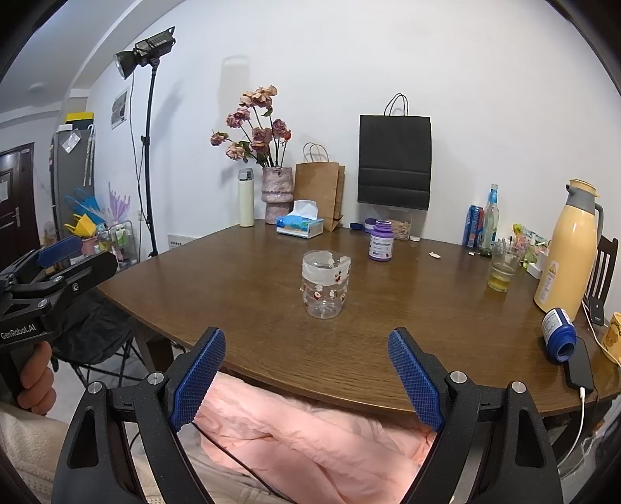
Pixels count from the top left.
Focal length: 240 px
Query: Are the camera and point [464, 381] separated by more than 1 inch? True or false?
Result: true
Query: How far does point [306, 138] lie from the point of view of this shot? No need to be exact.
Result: 35 inches
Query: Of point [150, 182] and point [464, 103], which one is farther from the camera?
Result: point [150, 182]
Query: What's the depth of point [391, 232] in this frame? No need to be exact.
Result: 22 inches
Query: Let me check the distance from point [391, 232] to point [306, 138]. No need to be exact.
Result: 23 inches
